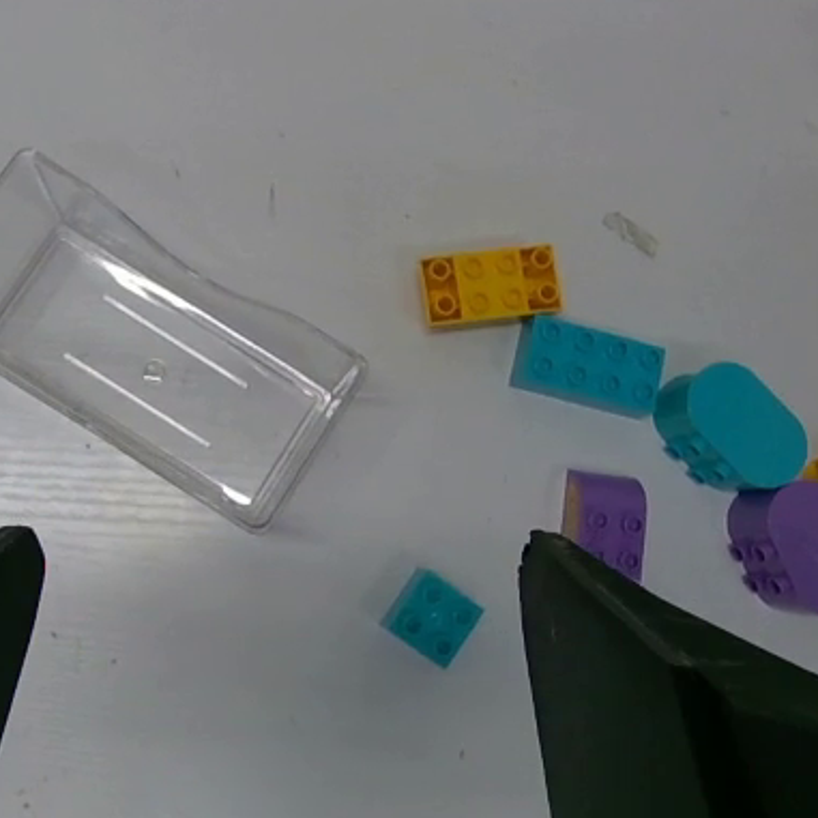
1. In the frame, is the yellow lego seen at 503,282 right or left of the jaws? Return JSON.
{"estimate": "right"}
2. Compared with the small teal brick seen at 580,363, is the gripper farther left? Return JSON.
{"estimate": true}
